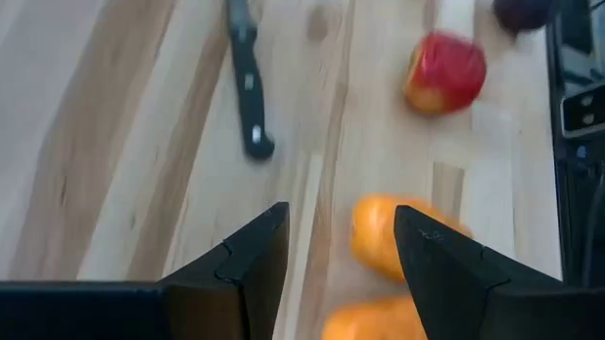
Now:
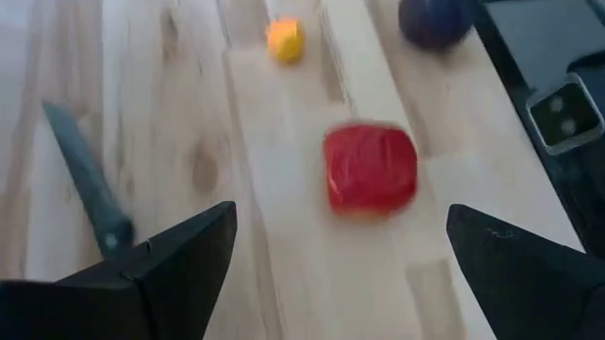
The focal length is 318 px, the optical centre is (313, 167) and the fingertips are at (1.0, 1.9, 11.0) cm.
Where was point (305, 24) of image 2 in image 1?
out of view
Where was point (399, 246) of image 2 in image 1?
[435, 144]
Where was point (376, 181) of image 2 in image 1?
[454, 75]
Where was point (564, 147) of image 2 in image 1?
[578, 133]
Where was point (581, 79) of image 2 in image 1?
out of view
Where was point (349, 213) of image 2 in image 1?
[420, 93]
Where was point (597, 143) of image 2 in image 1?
[603, 135]
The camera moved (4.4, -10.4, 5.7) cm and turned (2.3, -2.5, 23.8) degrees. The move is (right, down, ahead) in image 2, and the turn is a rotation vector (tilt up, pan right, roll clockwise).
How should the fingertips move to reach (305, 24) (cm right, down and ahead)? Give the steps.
Same point in image 1: out of view, so can't triangulate
Estimated depth ~ 27.2 cm
Right of the camera = (x - centre x) * depth / focal length = (305 - 313) * 27.2 / 318 = -0.7 cm
Down from the camera = (y - centre y) * depth / focal length = (24 - 167) * 27.2 / 318 = -12.2 cm
Offset = (right, down, depth) - fingertips = (-0.7, -12.2, 27.2) - (1.0, 1.9, 11.0) = (-1.7, -14.1, 16.2) cm
Would the fingertips close on that exact spot? no
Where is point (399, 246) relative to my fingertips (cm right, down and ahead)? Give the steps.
Same point in image 1: (435, 144)
Lens distortion: small
Without the rotation = (435, 144) rotated by (-2.3, 2.5, -23.8) degrees = (433, 106)
Parallax in y = 106 - 246 = -140 px
Pixels from centre = 106 - 167 = -61 px
Depth = (focal length * move down - pixels from centre * move ahead) / parallax = (318 * (-10.4) - (-61) * 5.7) / (-140) = (-3307.2 - (-347.7)) / (-140) = -2959.5 / (-140) = 21.1 cm
Right of the camera = (x - centre x) * depth / focal length = (399 - 313) * 21.1 / 318 = 5.7 cm
Down from the camera = (y - centre y) * depth / focal length = (246 - 167) * 21.1 / 318 = 5.2 cm
Offset = (right, down, depth) - fingertips = (5.7, 5.2, 21.1) - (1.0, 1.9, 11.0) = (4.7, 3.3, 10.1) cm
Would the fingertips close on that exact spot? no
